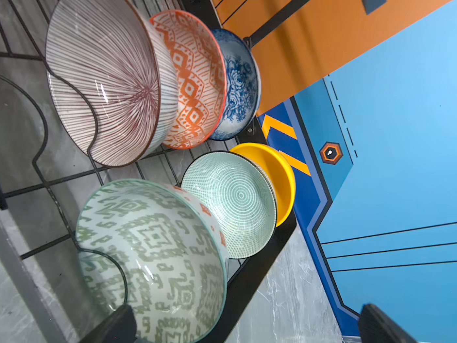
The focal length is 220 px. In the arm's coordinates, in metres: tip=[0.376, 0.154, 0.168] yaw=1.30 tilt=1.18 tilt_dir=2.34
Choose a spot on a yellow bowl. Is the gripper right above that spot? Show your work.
Yellow bowl: pixel (262, 154)
Going straight down, the gripper lands at: (102, 312)
Gap right in the image ≈ 0.106 m
Gap up in the image ≈ 0.161 m
Image right, in the arm's axes = (cos(yaw), sin(yaw)) = (cos(1.30), sin(1.30)) = (0.267, 0.964)
Image up, in the arm's axes = (-sin(yaw), cos(yaw)) = (-0.964, 0.267)
Move = gap right × image right + gap up × image up = 0.106 × (0.267, 0.964) + 0.161 × (-0.964, 0.267) = (-0.127, 0.145) m
Target = tip + move = (0.376, 0.154) + (-0.127, 0.145) = (0.249, 0.299) m
Length of the move = √((-0.127)² + 0.145²) = 0.193 m
Lined up (within 0.02 m)? 0.193 ≥ 0.02, so no
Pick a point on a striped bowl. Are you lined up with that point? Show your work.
Striped bowl: pixel (107, 53)
Going straight down, the gripper lands at: (102, 312)
Gap right in the image ≈ -0.065 m, after correcting for the viewing angle (in raw pixels, the point is right of the landing spot)
Gap up in the image ≈ 0.188 m
Image right, in the arm's axes = (cos(yaw), sin(yaw)) = (cos(1.30), sin(1.30)) = (0.267, 0.964)
Image up, in the arm's axes = (-sin(yaw), cos(yaw)) = (-0.964, 0.267)
Move = gap right × image right + gap up × image up = -0.065 × (0.267, 0.964) + 0.188 × (-0.964, 0.267) = (-0.199, -0.012) m
Target = tip + move = (0.376, 0.154) + (-0.199, -0.012) = (0.177, 0.142) m
Length of the move = √((-0.199)² + (-0.012)²) = 0.199 m
Lined up (within 0.02 m)? 0.199 ≥ 0.02, so no
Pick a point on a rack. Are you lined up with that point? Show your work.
Rack: pixel (22, 153)
Going straight down, the gripper lands at: (102, 312)
Gap right in the image ≈ -0.083 m
Gap up in the image ≈ 0.102 m
Image right, in the arm's axes = (cos(yaw), sin(yaw)) = (cos(1.30), sin(1.30)) = (0.267, 0.964)
Image up, in the arm's axes = (-sin(yaw), cos(yaw)) = (-0.964, 0.267)
Move = gap right × image right + gap up × image up = -0.083 × (0.267, 0.964) + 0.102 × (-0.964, 0.267) = (-0.120, -0.053) m
Target = tip + move = (0.376, 0.154) + (-0.120, -0.053) = (0.256, 0.101) m
Length of the move = √((-0.120)² + (-0.053)²) = 0.131 m
Lined up (within 0.02 m)? 0.131 ≥ 0.02, so no
